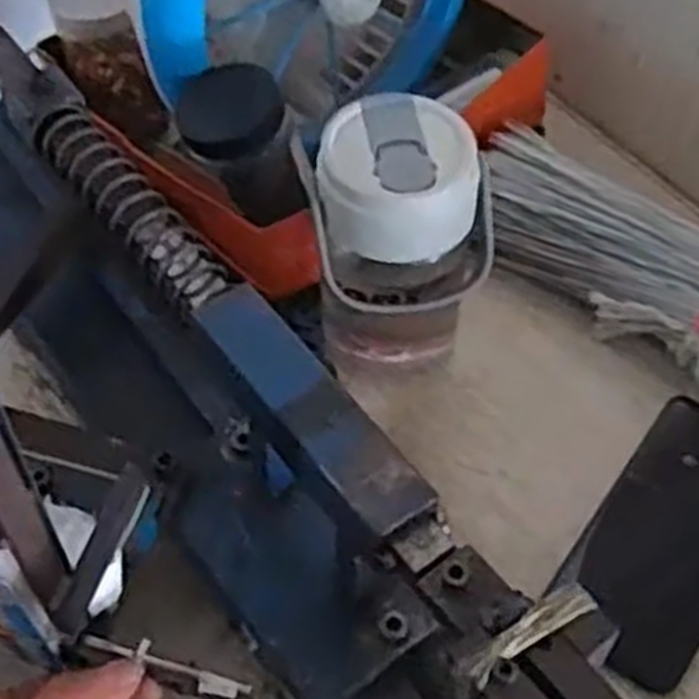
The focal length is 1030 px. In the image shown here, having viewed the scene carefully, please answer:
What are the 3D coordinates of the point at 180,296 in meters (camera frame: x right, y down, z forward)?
(-0.070, -0.023, 0.442)

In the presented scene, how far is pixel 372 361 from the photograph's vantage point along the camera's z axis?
0.606m

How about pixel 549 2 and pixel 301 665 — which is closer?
pixel 301 665

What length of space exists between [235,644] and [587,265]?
0.290m

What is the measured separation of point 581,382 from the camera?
0.596 m

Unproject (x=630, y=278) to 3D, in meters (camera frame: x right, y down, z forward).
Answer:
(0.162, -0.041, 0.585)

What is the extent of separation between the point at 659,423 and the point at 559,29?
0.306m

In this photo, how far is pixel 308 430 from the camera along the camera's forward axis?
0.399 metres

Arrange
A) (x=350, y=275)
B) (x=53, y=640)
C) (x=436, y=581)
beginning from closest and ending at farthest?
1. (x=436, y=581)
2. (x=53, y=640)
3. (x=350, y=275)

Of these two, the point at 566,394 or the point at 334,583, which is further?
the point at 566,394

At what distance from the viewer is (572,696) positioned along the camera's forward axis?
33.4cm

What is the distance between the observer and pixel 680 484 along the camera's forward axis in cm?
54.5

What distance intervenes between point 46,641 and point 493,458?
26.0 centimetres

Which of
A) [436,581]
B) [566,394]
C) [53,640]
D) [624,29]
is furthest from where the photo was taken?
[624,29]

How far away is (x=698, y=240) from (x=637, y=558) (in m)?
0.183

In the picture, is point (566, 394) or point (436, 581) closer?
point (436, 581)

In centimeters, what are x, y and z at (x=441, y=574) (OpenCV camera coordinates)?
(3.4, 8.0, 36.6)

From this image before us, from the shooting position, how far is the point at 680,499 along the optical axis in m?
0.539

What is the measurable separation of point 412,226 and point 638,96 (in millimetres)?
270

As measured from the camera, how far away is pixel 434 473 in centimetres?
56.2

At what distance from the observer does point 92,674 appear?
41.0 cm

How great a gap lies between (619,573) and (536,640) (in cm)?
19.4

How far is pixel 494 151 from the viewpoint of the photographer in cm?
62.7
